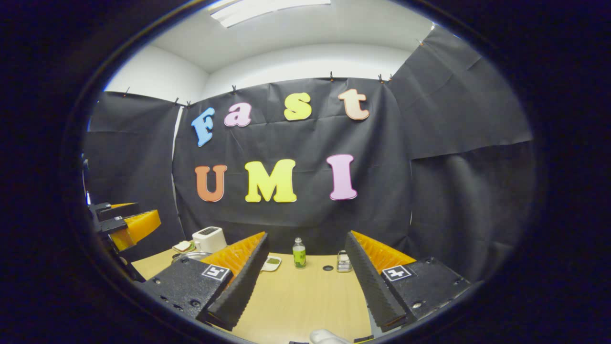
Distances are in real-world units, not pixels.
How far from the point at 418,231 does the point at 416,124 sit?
74.2cm

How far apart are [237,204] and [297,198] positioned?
0.425 m

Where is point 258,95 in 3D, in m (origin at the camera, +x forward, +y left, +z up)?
(1.037, 0.388, 0.742)

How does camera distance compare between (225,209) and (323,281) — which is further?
(225,209)

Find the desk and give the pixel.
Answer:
[306,296]

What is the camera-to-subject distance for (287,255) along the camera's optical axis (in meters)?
0.787

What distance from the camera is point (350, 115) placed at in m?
0.929

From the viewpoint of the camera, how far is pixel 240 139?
1.016m

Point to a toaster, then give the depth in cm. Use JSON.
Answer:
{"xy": [208, 239], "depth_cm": 66.8}

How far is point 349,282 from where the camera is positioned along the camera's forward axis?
1.617 feet

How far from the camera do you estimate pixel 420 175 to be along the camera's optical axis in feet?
2.371

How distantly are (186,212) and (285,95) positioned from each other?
1.344 m

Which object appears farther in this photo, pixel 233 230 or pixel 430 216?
pixel 233 230

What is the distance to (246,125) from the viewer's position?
3.375 feet

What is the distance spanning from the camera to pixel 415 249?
26.03 inches

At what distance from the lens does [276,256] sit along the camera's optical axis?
0.773 m

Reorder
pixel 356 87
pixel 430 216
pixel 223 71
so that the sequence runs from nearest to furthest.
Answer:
1. pixel 430 216
2. pixel 356 87
3. pixel 223 71

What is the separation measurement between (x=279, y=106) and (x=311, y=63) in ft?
2.193

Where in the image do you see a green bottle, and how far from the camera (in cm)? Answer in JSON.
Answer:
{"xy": [299, 253], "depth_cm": 62.8}

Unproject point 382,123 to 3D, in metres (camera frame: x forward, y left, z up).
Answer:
(0.885, -0.509, 0.405)
